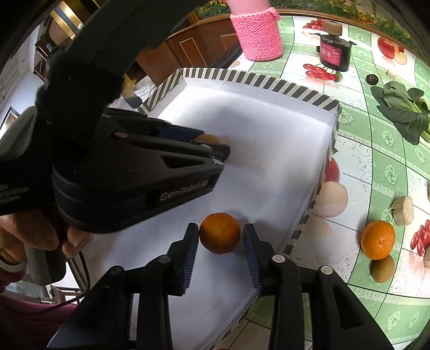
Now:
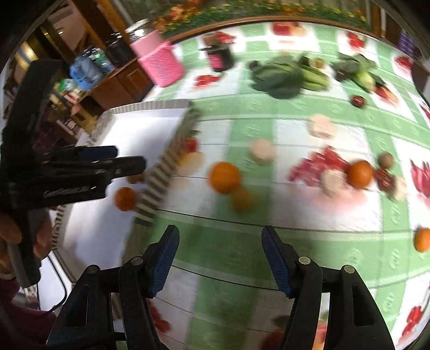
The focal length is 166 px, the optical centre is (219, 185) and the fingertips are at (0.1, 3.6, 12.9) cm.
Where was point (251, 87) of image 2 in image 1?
[378, 109]
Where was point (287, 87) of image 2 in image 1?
[414, 129]
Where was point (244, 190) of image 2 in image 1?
[391, 258]
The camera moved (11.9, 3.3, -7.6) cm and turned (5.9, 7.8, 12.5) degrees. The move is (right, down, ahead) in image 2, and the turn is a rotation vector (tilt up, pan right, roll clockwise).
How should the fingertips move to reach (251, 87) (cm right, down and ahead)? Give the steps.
In image 1: (378, 109)
Lens distortion: too large to triangulate
Depth ≈ 24.1 cm
Right of the camera ≈ 5.5 cm
Down from the camera ≈ -16.5 cm
Offset = (right, down, depth) − fingertips = (5.5, -16.5, 24.1) − (0.1, 3.6, 12.9) = (5.4, -20.1, 11.2) cm
Between the fingers? no
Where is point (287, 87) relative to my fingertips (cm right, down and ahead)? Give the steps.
In image 1: (414, 129)
Lens distortion: too large to triangulate
Depth ≈ 20.7 cm
Right of the camera ≈ 10.5 cm
Down from the camera ≈ -15.1 cm
Offset = (right, down, depth) − fingertips = (10.5, -15.1, 20.7) − (0.1, 3.6, 12.9) = (10.4, -18.7, 7.8) cm
Between the fingers? no
